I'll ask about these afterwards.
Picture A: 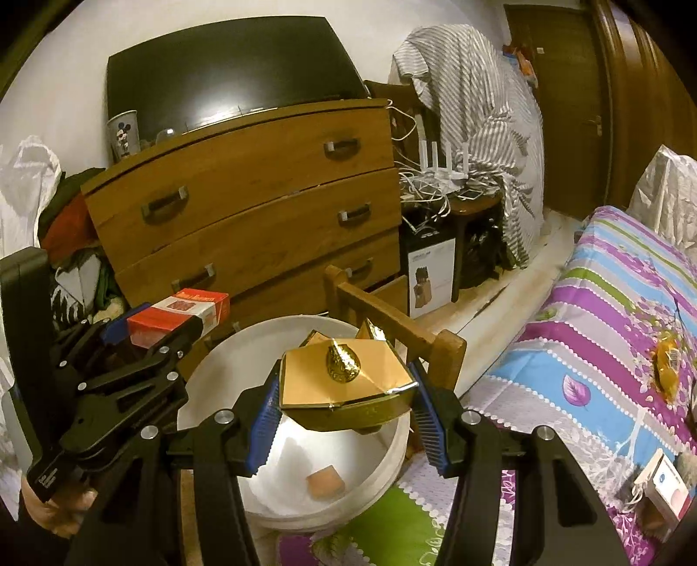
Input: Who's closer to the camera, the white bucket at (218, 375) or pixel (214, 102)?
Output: The white bucket at (218, 375)
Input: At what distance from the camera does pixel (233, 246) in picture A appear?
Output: 56.6 cm
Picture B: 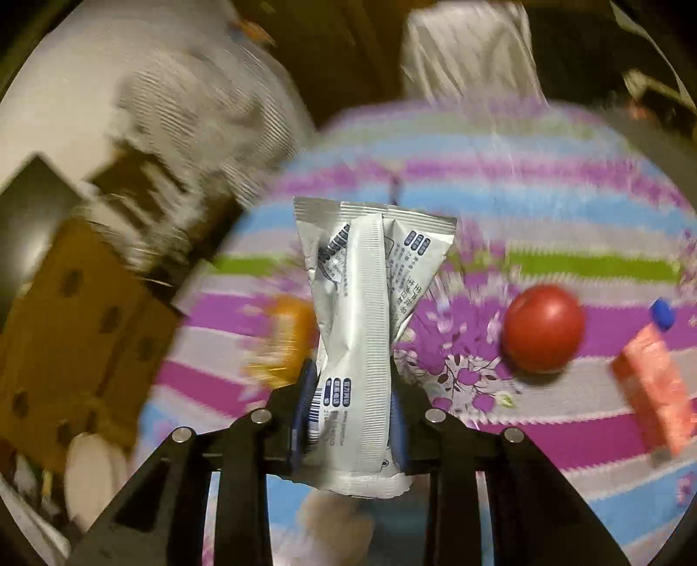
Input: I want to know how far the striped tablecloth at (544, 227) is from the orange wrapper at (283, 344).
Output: 34.3 cm
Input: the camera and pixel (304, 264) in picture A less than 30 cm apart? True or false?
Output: False
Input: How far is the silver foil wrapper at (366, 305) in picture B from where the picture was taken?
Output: 10.3 cm
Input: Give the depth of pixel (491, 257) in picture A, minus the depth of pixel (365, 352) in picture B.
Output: 104.0 cm
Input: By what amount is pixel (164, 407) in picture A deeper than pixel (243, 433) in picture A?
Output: 4.2 cm
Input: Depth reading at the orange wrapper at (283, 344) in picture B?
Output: 24.4 cm
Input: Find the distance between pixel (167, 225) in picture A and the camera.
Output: 45.6 cm
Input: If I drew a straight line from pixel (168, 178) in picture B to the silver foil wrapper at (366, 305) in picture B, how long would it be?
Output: 140.3 cm
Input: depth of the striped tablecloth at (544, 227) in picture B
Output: 26.9 cm
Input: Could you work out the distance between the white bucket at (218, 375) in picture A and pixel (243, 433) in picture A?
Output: 28.8 cm
